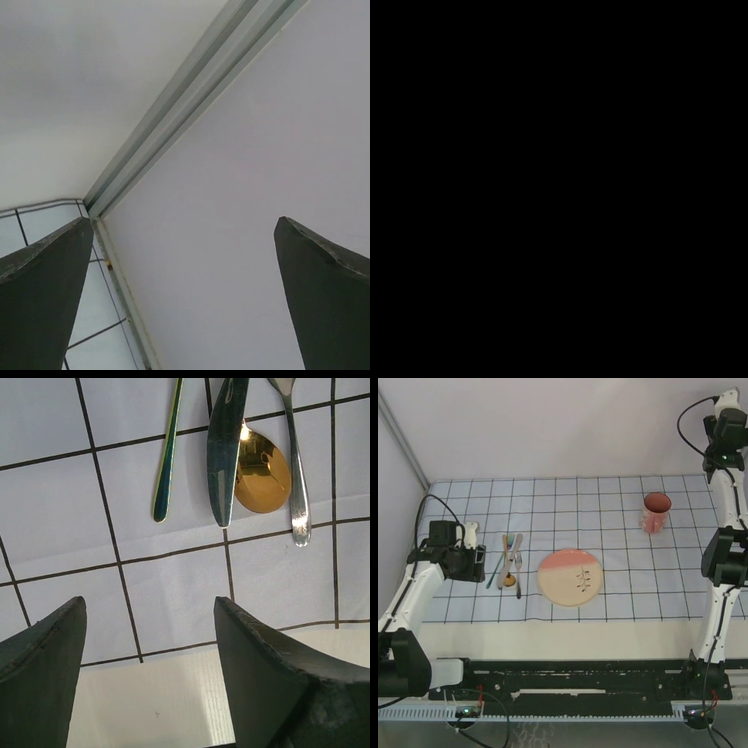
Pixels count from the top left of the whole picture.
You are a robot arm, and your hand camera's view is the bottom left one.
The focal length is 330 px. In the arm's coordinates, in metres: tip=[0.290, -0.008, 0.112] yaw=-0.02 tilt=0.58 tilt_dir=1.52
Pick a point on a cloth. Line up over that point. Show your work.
Cloth: pixel (48, 517)
Spot straight below the gripper: (148, 546)
Gap right in the image ≈ -0.071 m
Gap up in the image ≈ 0.024 m
Image right, in the arm's axes = (cos(yaw), sin(yaw)) = (cos(-0.02), sin(-0.02)) = (1.000, -0.020)
Image up, in the arm's axes = (-sin(yaw), cos(yaw)) = (0.020, 1.000)
Move = gap right × image right + gap up × image up = -0.071 × (1.000, -0.020) + 0.024 × (0.020, 1.000) = (-0.071, 0.025) m
Target = tip + move = (0.290, -0.008) + (-0.071, 0.025) = (0.219, 0.017) m
Length of the move = √((-0.071)² + 0.025²) = 0.075 m
Lined up before the move (within 0.02 m)? 0.075 ≥ 0.02, so no
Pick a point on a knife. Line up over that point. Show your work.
Knife: pixel (226, 455)
Spot straight below the gripper: (148, 546)
Gap right in the image ≈ 0.051 m
Gap up in the image ≈ 0.065 m
Image right, in the arm's axes = (cos(yaw), sin(yaw)) = (cos(-0.02), sin(-0.02)) = (1.000, -0.020)
Image up, in the arm's axes = (-sin(yaw), cos(yaw)) = (0.020, 1.000)
Move = gap right × image right + gap up × image up = 0.051 × (1.000, -0.020) + 0.065 × (0.020, 1.000) = (0.052, 0.064) m
Target = tip + move = (0.290, -0.008) + (0.052, 0.064) = (0.342, 0.056) m
Length of the move = √(0.052² + 0.064²) = 0.082 m
Lined up before the move (within 0.02 m)? 0.082 ≥ 0.02, so no
